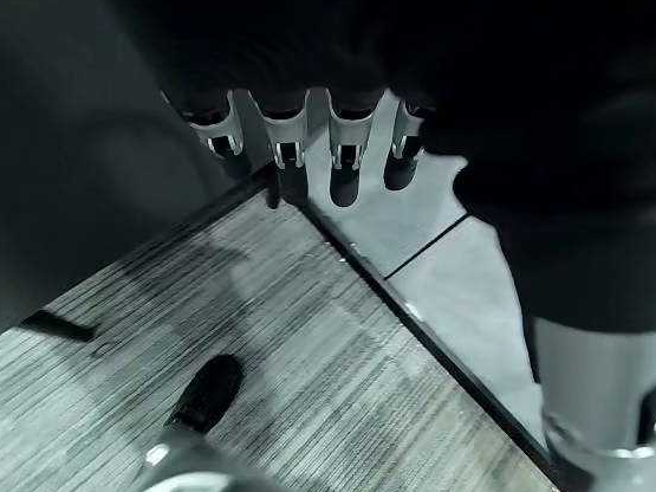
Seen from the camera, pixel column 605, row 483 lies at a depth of 0.12 m.
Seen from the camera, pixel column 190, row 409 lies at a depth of 0.57 m.
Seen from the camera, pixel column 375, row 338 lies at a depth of 0.68 m.
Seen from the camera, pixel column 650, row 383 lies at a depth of 0.09 m.
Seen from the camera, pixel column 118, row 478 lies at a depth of 0.56 m.
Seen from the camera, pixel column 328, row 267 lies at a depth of 0.72 m.
